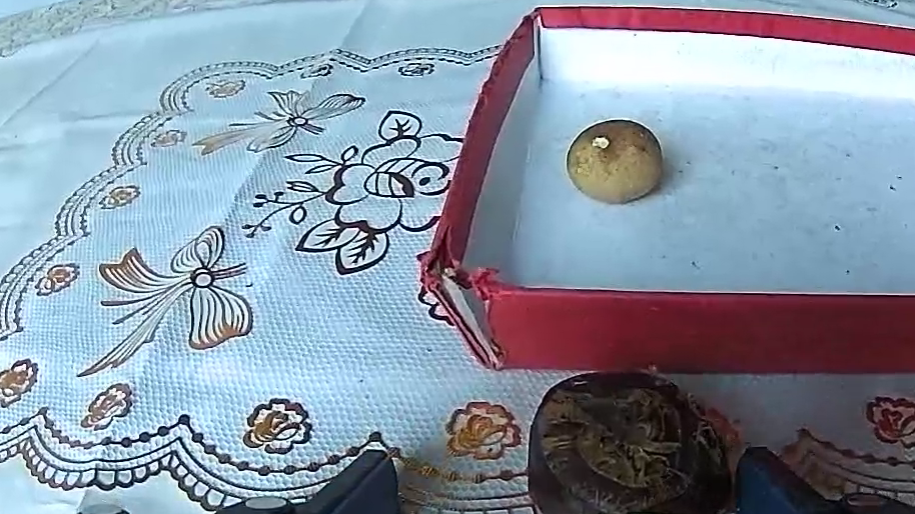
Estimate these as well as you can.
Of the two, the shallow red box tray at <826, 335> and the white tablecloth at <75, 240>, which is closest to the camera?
The shallow red box tray is in front.
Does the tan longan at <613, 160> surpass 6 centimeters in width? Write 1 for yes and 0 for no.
0
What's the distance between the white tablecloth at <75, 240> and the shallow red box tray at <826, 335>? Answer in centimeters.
About 26.2 centimeters, straight-line.
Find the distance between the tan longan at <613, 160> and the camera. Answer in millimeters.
Roughly 237 millimeters from the viewpoint.
